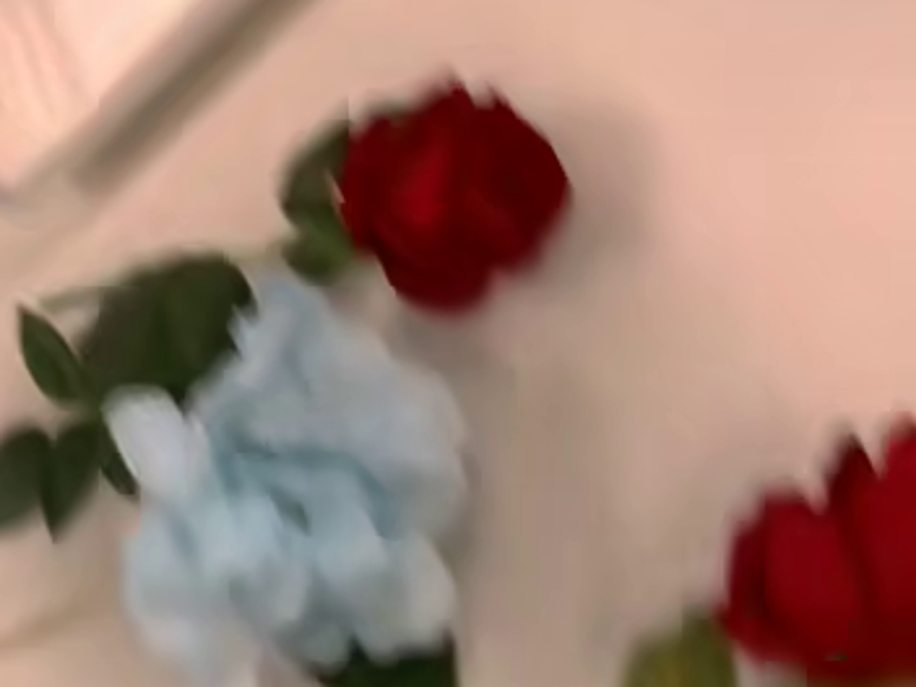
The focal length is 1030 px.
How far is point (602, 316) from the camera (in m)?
0.373
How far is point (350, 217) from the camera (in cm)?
38.2
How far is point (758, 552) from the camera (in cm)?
26.8
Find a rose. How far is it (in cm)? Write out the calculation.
Position in the image: (443, 196)
Opposite edges: (368, 252), (532, 127)
Apparent span = √((532 - 368)² + (252 - 127)²) = 206 px
Real span ≈ 7.6 cm
Depth = focal length × real span / apparent span = 1030 × 7.6 / 206 = 38.0 cm
